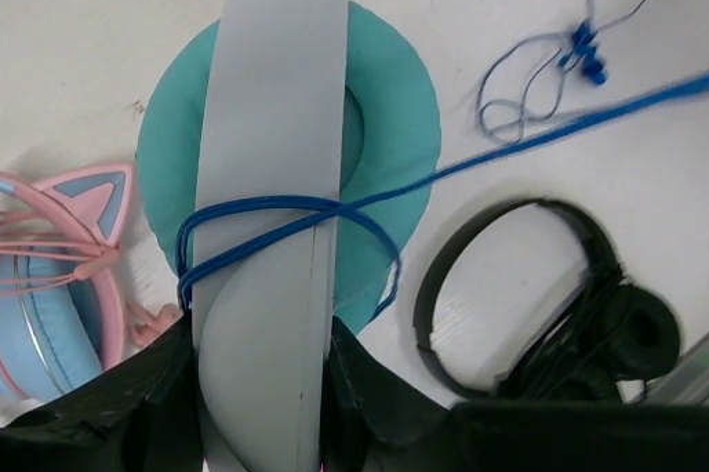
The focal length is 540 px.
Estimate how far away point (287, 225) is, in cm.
10.5
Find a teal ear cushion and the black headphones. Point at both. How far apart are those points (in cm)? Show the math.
Teal ear cushion: pixel (395, 131), depth ≈ 13.6 cm
Black headphones: pixel (615, 333), depth ≈ 36.7 cm
Gap in the image plane ≈ 21.4 cm
Depth gap = 36.7 − 13.6 = 23.1 cm
Straight-line distance = √(gap in the image plane² + depth gap²) = √(21.4² + 23.1²) = 31.5 cm
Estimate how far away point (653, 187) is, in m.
0.420
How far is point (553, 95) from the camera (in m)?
0.396
